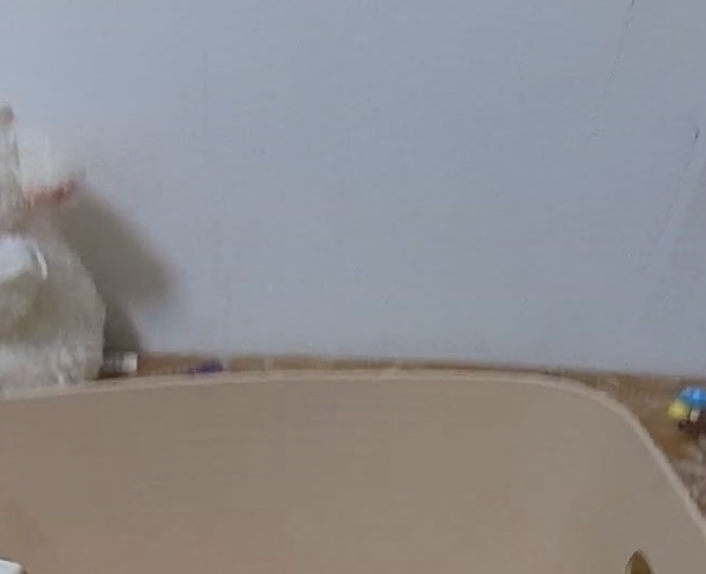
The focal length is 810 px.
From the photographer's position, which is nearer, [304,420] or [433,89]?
[304,420]

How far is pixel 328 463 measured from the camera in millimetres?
304

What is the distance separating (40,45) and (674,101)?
0.453m

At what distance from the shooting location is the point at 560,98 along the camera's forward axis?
1.710 ft

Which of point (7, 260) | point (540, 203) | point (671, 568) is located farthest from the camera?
point (540, 203)

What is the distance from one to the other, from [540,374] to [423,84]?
22.6cm

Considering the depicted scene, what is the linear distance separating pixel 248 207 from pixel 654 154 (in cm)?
28.6

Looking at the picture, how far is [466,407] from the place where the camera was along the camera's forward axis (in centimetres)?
29.3

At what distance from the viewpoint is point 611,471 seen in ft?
0.856

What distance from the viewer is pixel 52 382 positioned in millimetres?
531

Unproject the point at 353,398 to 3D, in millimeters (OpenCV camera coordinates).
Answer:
(0, 41, 297)

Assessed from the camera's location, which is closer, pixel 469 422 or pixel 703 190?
pixel 469 422

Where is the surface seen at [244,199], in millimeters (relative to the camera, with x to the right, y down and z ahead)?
(-78, -65, 585)

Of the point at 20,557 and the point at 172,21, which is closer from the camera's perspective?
the point at 20,557

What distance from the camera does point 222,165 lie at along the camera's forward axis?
1.902ft

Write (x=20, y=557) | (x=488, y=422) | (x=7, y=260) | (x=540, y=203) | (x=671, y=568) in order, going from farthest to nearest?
(x=540, y=203), (x=7, y=260), (x=20, y=557), (x=488, y=422), (x=671, y=568)

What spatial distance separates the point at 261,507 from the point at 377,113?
31.9 centimetres

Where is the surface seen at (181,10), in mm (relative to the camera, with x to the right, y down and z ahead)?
(-121, -201, 546)

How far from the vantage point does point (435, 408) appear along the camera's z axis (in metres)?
0.295

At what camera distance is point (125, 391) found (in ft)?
0.985

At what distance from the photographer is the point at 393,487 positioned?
30.4 cm

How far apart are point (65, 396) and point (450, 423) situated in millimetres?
149

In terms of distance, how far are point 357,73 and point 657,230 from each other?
23.1cm
